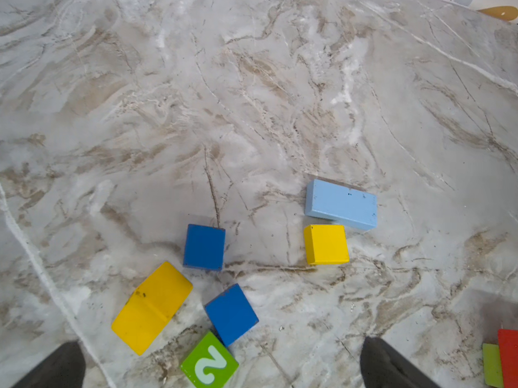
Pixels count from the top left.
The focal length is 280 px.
Q: The larger yellow wooden block near 155,301 or the blue block near 342,204 — which is the hand nearer to?
A: the larger yellow wooden block
Q: Say whether the blue wooden cube near 205,239 is left of the gripper. Return a boolean.
A: true
Q: For the TCP to reach the green block near 208,367, what translation is needed in the TCP frame? (in meters) No need to be exact.
A: 0.01 m left, 0.09 m down, 0.06 m forward
Q: From the tips of the fingers, how far forward along the approach axis is the blue wooden cube near 205,239? (in meters) No need to be exact.
A: 0.12 m
